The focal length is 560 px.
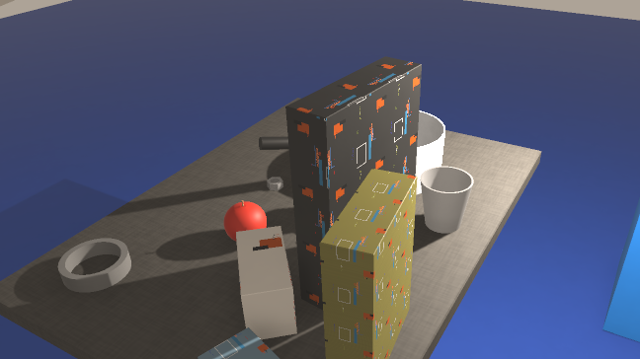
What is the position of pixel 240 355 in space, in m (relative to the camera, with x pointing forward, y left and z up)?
(0.646, 0.092, -0.204)

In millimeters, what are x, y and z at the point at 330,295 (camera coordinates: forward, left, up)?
(560, -11, -117)

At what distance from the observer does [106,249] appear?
86.4 centimetres

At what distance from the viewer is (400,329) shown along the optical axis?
70.2 cm

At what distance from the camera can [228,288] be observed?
0.79m

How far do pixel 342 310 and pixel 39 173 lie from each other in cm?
236.1

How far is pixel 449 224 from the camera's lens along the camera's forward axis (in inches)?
33.96

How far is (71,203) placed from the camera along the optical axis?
2.32 m

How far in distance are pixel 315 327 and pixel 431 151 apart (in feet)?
1.26

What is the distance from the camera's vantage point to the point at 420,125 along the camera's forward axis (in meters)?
1.06

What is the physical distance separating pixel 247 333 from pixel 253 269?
0.256ft

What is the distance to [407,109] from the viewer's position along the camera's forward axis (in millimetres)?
721

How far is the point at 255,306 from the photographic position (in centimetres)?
67.2

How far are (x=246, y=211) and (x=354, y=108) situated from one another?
0.30m

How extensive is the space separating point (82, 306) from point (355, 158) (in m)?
0.43

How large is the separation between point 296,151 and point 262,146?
11.02 inches

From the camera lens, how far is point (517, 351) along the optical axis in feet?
5.06

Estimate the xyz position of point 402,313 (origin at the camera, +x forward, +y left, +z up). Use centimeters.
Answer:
(69.4, -10.4, -16.9)
